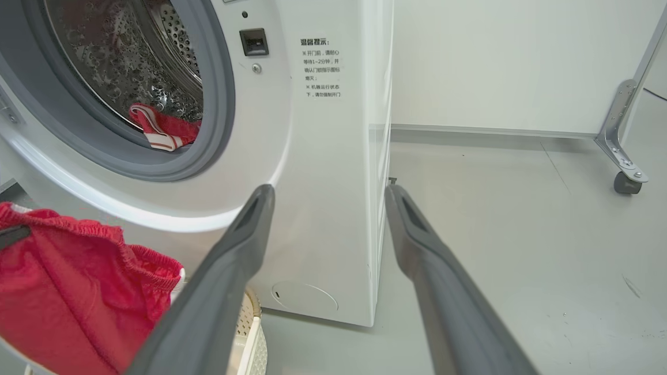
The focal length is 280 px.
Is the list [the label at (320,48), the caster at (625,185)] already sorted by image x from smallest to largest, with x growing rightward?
yes
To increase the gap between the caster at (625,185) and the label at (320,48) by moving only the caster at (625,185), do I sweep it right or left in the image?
right
